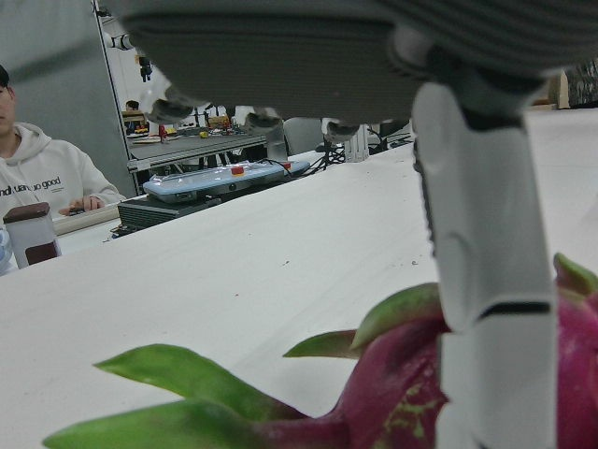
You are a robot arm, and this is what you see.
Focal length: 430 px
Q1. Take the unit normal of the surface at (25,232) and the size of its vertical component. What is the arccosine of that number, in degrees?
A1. 87°

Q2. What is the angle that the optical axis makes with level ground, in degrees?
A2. 17°

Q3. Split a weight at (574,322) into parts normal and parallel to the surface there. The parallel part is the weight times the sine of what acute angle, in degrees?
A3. 21°

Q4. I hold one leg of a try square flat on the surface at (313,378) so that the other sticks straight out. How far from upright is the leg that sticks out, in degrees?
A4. 0°

